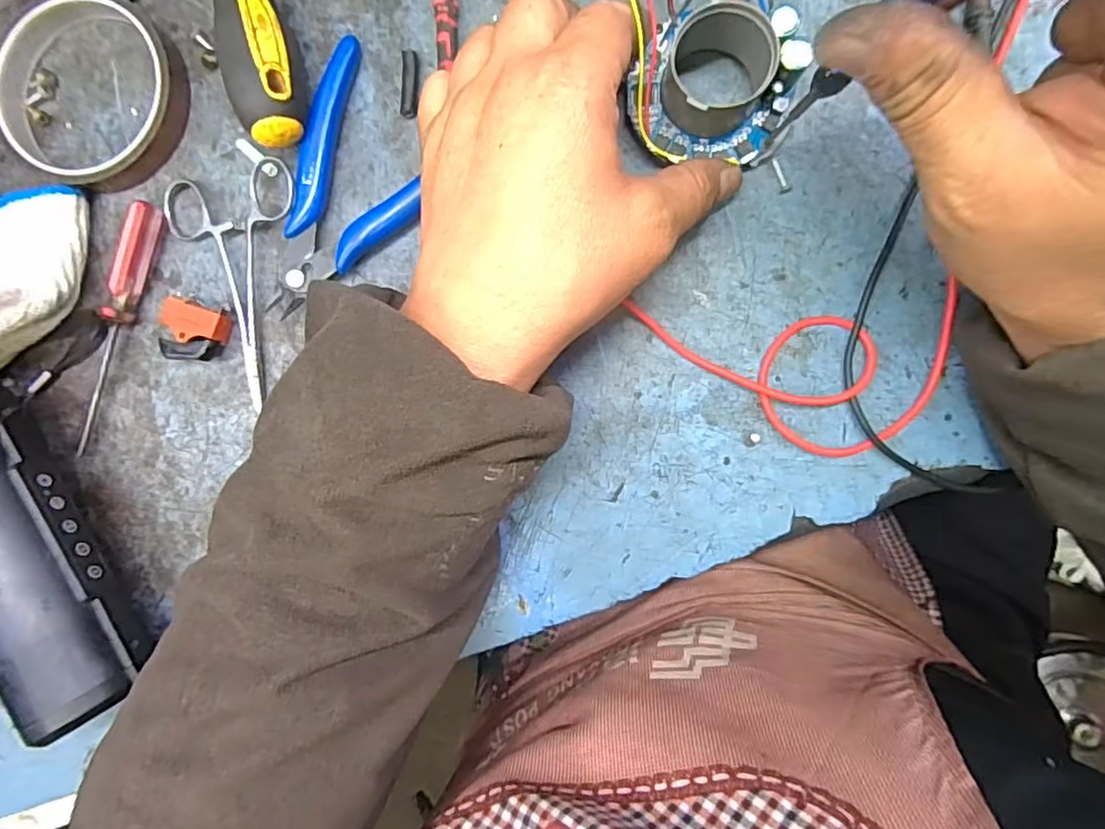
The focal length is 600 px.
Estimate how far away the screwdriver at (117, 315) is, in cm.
28.2
